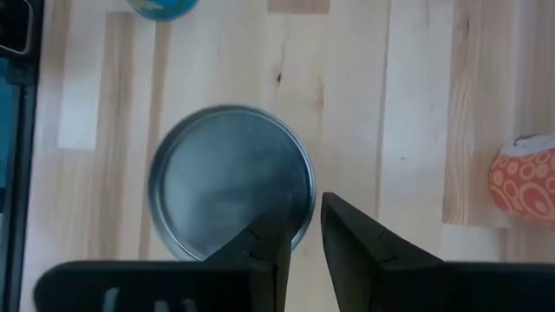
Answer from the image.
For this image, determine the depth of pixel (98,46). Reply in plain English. Pixel (98,46) is at a depth of 226 mm.
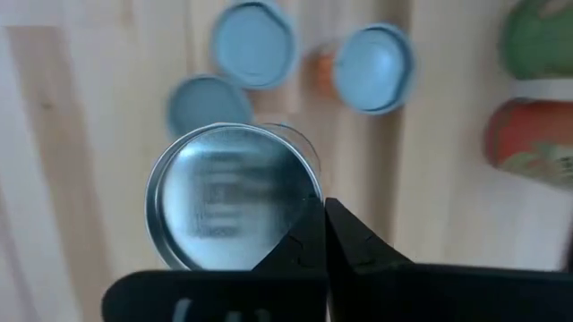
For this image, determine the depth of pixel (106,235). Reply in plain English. Pixel (106,235) is at a depth of 269 mm.
